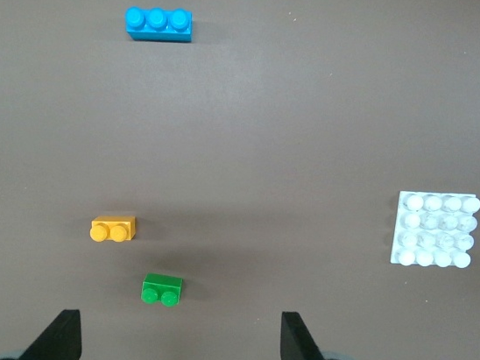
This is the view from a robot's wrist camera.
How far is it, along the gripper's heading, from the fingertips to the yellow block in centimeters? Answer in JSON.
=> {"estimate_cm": 36.3}
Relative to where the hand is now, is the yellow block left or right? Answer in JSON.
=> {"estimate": "left"}
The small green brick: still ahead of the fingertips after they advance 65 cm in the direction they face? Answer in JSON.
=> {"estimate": false}
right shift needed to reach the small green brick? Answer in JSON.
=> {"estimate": false}
